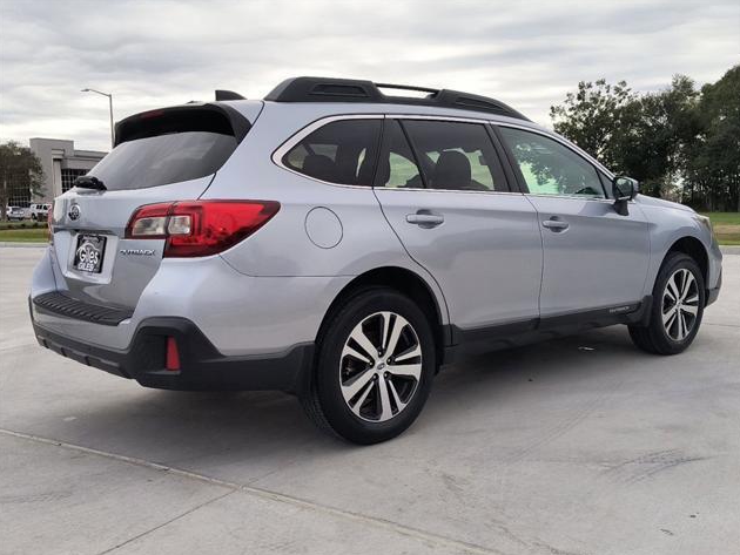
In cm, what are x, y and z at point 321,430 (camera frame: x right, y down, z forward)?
(-25, 78, 377)

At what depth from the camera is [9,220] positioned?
76.1 metres

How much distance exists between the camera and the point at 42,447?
12.8 feet

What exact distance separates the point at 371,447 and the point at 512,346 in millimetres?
1240

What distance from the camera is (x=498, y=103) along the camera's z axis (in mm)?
4835

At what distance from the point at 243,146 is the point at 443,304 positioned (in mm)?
1378

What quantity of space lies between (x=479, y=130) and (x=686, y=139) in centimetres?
7170

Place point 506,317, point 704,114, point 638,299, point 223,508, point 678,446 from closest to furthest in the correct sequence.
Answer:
point 223,508 < point 678,446 < point 506,317 < point 638,299 < point 704,114

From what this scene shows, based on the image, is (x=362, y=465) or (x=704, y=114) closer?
(x=362, y=465)

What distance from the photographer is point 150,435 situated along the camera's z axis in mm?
4099

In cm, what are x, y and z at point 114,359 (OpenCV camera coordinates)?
(-119, 38, 344)

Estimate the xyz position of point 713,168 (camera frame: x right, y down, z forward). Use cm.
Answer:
(2970, -944, 6358)

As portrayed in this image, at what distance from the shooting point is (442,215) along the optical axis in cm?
401

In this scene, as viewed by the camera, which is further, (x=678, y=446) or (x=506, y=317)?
(x=506, y=317)

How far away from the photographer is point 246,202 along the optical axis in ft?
10.9

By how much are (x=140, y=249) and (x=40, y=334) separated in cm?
112

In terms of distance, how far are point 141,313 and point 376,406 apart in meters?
1.27

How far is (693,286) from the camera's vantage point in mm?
5859

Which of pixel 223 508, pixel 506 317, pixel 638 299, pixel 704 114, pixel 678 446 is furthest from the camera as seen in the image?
pixel 704 114

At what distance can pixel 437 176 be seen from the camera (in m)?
4.16

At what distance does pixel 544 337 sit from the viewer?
4709 millimetres

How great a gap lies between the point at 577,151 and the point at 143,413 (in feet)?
11.1

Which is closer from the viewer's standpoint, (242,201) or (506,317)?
(242,201)
